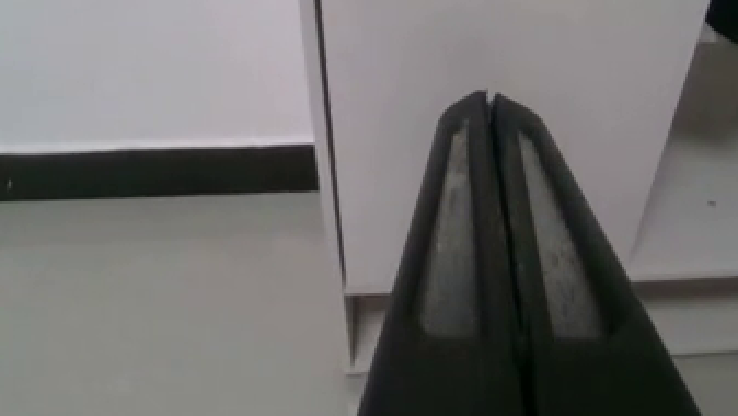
the spot at (20, 366) depth estimate ... 63.7 cm
the spot at (421, 77) distance from lens ... 39.5 cm
the spot at (53, 386) camera range ... 62.5 cm
the spot at (259, 58) vs the spot at (371, 66) nearer ... the spot at (371, 66)
greater camera distance (the spot at (211, 9), the spot at (246, 191)) ... the spot at (246, 191)
